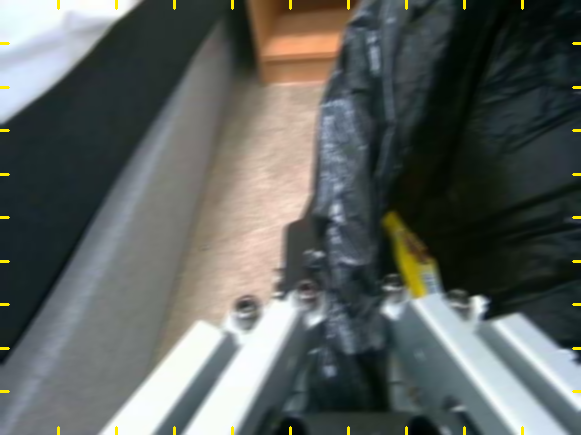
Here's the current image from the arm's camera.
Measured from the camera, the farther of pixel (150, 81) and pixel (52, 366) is pixel (150, 81).
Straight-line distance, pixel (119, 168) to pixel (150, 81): 11.3 centimetres.
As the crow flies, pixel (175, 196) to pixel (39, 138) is 23.3 centimetres.
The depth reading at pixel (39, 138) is 29.4 centimetres.
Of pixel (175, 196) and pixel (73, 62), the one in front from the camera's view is pixel (73, 62).
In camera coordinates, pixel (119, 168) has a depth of 40.9 centimetres.
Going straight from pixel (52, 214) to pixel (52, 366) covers 12.3 centimetres.
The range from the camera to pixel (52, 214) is 32.3 centimetres.
